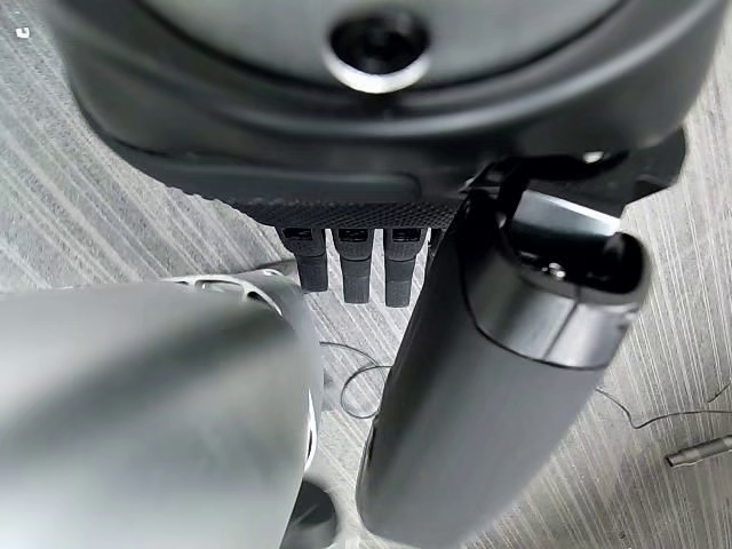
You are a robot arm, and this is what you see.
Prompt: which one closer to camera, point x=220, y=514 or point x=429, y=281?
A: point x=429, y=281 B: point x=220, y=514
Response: A

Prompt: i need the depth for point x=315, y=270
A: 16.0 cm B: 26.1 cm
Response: A

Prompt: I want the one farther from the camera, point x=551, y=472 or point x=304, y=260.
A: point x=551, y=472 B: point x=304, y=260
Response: A

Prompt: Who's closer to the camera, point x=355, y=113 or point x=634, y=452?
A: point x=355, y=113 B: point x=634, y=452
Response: A

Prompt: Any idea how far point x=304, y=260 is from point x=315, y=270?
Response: 1.5 cm.

